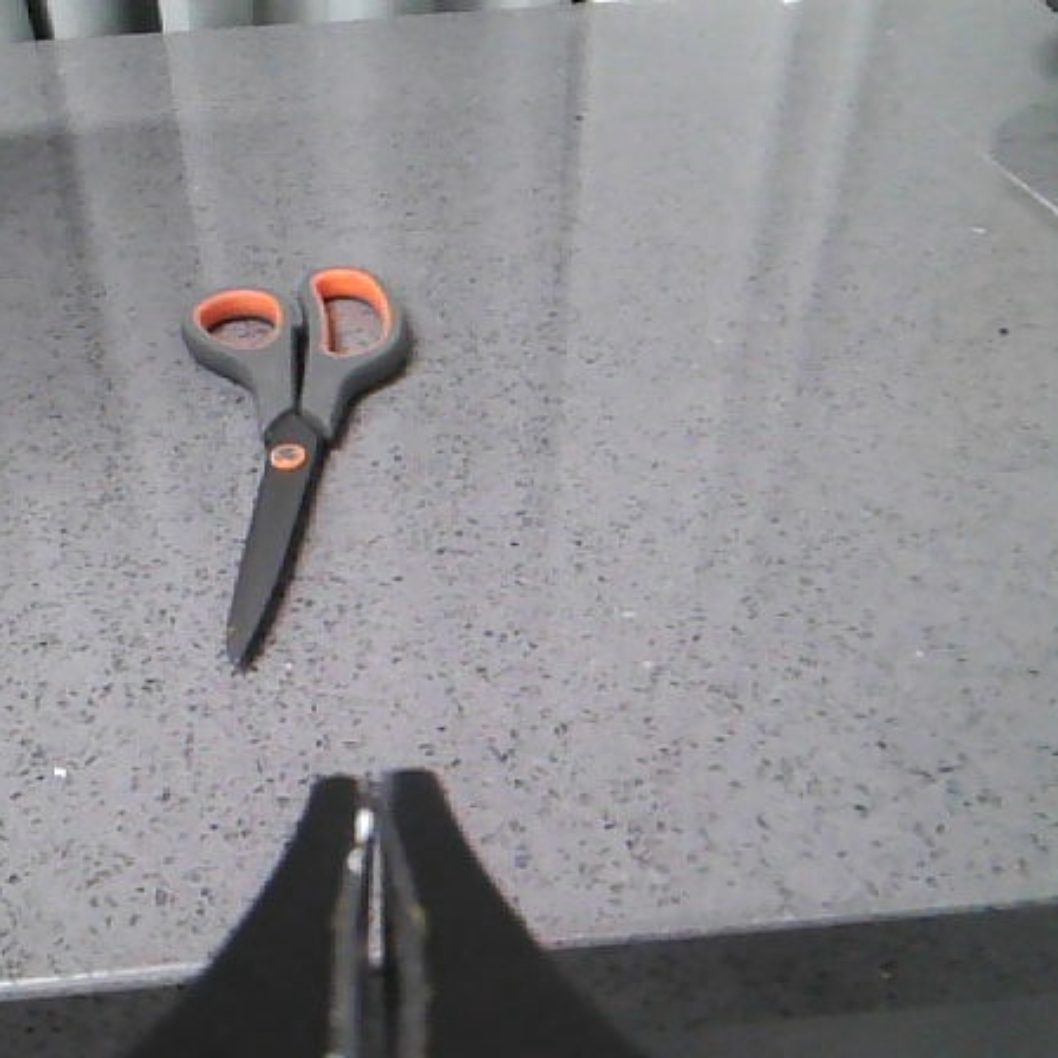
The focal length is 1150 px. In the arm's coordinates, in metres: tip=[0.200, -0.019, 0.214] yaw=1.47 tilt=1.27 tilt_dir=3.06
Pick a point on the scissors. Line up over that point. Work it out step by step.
Scissors: pixel (303, 379)
Going straight down, the gripper lands: below the image
Error right in the image ≈ -0.028 m
Error up in the image ≈ 0.263 m
Image right, in the arm's axes = (cos(yaw), sin(yaw)) = (cos(1.47), sin(1.47)) = (0.101, 0.995)
Image up, in the arm's axes = (-sin(yaw), cos(yaw)) = (-0.995, 0.101)
Move = error right × image right + error up × image up = -0.028 × (0.101, 0.995) + 0.263 × (-0.995, 0.101) = (-0.265, -0.001) m
Target = tip + move = (0.200, -0.019) + (-0.265, -0.001) = (-0.065, -0.020) m
Length of the move = √((-0.265)² + (-0.001)²) = 0.265 m
Lined up already (within 0.02 m)? 0.265 ≥ 0.02, so no
